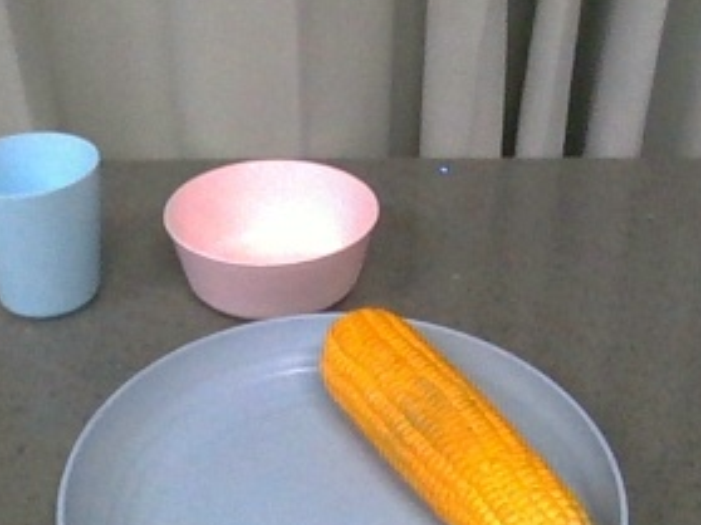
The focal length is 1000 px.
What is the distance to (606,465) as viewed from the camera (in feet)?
1.352

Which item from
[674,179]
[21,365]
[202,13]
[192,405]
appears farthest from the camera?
[674,179]

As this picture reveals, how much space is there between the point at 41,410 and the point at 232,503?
0.123 m

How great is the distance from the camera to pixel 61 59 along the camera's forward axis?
0.713m

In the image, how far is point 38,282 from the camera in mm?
538

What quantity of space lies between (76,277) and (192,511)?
0.605 ft

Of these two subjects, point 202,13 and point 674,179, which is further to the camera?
point 674,179

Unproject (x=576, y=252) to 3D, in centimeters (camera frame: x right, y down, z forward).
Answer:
(13.9, -0.6, 62.5)

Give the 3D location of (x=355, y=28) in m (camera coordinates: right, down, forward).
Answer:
(0.003, -0.159, 0.693)

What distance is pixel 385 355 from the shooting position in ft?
1.437

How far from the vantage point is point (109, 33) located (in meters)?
0.706

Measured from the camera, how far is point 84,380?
505mm

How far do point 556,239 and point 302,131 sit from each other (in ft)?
0.645

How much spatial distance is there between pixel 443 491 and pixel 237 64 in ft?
1.285

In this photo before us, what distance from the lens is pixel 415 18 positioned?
2.313 ft

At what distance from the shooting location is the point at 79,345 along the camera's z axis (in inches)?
20.94

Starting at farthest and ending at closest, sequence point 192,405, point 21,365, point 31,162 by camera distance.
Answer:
1. point 31,162
2. point 21,365
3. point 192,405

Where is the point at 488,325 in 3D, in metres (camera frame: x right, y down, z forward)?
(0.075, 0.035, 0.551)

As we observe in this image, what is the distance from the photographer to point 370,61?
0.712 meters

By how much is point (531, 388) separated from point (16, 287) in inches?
11.11

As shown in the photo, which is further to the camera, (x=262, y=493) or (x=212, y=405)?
(x=212, y=405)

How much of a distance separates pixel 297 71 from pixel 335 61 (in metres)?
0.030

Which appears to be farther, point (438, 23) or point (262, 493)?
point (438, 23)
